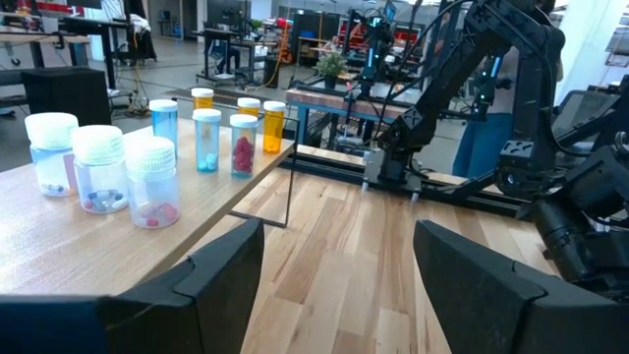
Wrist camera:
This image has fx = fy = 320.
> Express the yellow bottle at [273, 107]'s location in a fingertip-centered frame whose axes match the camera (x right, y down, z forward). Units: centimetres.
(-6.2, -10.7, 27.9)
